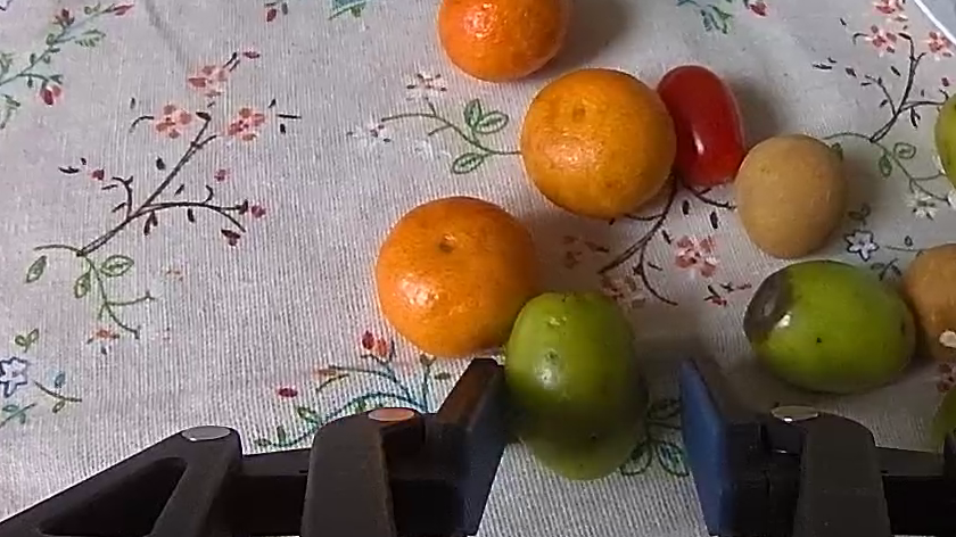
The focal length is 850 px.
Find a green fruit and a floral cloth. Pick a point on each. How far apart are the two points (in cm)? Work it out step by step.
Green fruit: pixel (823, 324), depth ≈ 16.6 cm
Floral cloth: pixel (153, 93), depth ≈ 20.3 cm
Offset across the image ≈ 17.2 cm
Depth offset = 20.3 - 16.6 = 3.7 cm
Total distance = √(offset across the image² + depth offset²) = √(17.2² + 3.7²) = 17.6 cm
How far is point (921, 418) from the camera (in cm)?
18.0
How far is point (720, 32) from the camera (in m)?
0.240
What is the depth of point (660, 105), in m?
0.193
